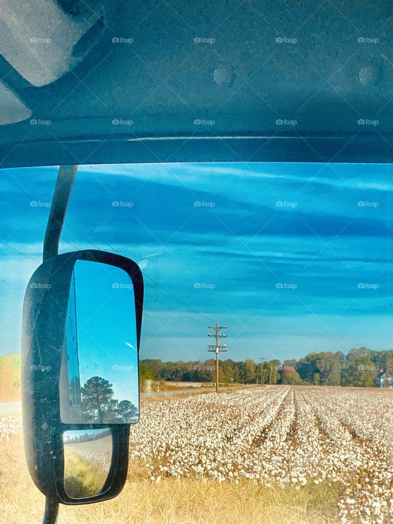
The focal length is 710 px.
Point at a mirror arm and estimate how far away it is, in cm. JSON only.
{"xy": [58, 211], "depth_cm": 148.1}
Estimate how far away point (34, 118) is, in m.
1.267
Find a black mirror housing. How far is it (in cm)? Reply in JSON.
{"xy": [48, 376], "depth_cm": 129.7}
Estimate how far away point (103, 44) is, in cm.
114.5
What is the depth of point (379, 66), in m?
1.156
